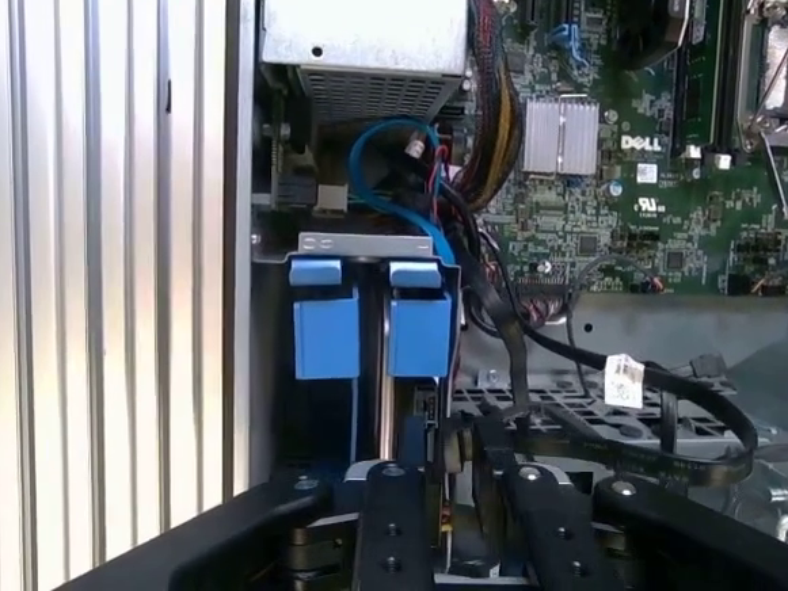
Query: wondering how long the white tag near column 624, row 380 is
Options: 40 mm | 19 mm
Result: 19 mm
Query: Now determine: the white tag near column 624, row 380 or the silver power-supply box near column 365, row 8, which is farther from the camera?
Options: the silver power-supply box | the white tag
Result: the white tag
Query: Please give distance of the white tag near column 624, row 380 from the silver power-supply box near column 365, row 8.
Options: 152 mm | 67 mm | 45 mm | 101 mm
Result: 152 mm
